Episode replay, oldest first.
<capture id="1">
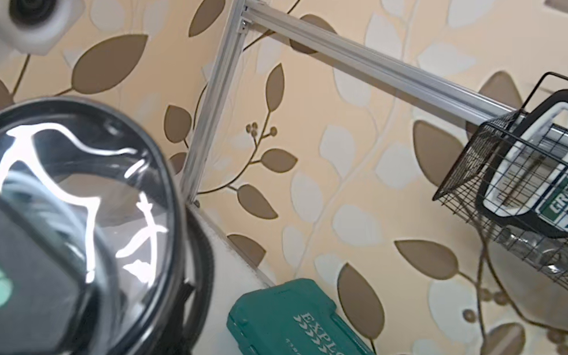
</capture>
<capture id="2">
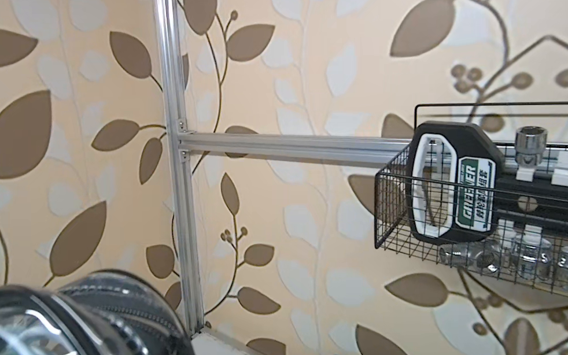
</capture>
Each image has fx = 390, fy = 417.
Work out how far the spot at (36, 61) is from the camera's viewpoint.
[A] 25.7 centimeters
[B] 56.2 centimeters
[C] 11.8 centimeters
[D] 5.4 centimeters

B

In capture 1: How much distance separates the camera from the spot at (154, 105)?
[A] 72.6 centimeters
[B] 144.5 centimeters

A

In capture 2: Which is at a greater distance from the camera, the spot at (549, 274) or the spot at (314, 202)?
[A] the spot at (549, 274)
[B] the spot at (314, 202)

B

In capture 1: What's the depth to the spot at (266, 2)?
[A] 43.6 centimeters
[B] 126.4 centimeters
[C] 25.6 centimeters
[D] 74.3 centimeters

D

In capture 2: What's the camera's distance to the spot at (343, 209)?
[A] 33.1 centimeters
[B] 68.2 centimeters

B

